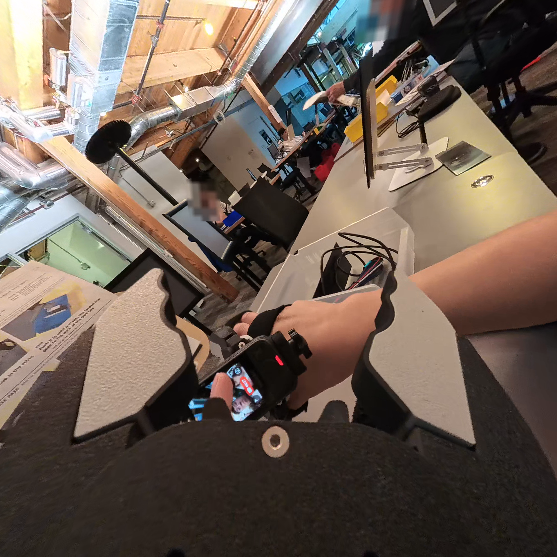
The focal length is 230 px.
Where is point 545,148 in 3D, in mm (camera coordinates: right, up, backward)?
(1505, 735, -1317)

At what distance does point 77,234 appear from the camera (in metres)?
3.799

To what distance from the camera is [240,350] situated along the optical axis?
16.6 cm

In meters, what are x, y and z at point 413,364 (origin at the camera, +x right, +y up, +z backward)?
(0.041, -0.026, -0.071)

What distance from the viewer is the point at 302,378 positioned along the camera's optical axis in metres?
0.211

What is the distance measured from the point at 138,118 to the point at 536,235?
485.4cm

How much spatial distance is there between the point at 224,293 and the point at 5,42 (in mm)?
2865

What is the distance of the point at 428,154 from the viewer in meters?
0.790

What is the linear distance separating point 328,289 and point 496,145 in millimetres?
567

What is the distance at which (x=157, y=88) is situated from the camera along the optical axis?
435.0cm

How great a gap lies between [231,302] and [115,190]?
6.445 ft

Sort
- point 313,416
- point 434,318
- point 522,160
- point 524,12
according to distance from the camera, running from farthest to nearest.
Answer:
1. point 524,12
2. point 522,160
3. point 313,416
4. point 434,318

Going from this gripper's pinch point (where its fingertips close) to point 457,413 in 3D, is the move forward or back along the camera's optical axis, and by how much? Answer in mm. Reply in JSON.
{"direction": "back", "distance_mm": 85}

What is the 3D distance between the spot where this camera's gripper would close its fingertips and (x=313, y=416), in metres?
0.317

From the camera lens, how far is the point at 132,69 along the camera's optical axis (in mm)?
3494

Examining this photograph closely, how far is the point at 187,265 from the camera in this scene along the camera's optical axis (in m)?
3.170

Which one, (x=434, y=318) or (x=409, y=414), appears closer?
(x=409, y=414)

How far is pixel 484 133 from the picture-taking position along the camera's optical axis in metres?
0.649

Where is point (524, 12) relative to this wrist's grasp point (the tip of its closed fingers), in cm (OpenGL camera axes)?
(123.9, 133.1, -103.2)

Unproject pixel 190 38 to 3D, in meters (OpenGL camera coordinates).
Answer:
(-1.605, 4.391, -4.274)

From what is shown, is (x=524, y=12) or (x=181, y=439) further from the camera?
(x=524, y=12)

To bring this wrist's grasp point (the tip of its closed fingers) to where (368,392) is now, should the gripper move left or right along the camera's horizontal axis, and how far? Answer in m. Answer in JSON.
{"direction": "right", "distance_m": 0.028}

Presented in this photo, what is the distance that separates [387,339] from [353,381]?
0.060 ft

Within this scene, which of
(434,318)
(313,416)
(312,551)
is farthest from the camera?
(313,416)

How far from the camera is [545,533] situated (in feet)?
0.136

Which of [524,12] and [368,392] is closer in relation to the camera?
[368,392]

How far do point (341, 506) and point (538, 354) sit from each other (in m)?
0.320
